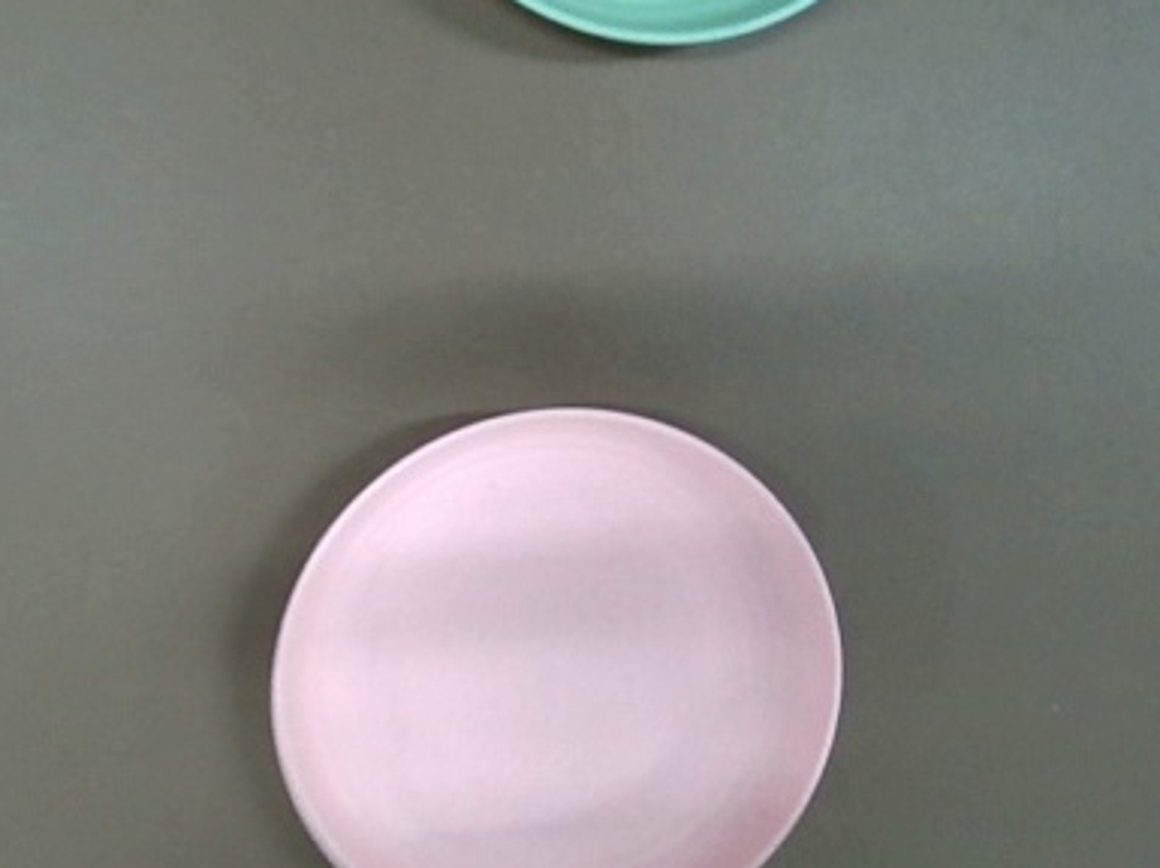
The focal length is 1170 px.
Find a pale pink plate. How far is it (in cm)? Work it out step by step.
Pixel: (555, 685)
Endpoints: (275, 682), (839, 682)
Apparent size = 839 - 275 = 564 px
Actual size ≈ 19.9 cm
Depth = focal length * actual size / apparent size = 1170 * 19.9 / 564 = 41.3 cm
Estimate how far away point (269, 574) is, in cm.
41.0
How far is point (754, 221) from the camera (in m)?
0.411
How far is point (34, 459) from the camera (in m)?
0.389
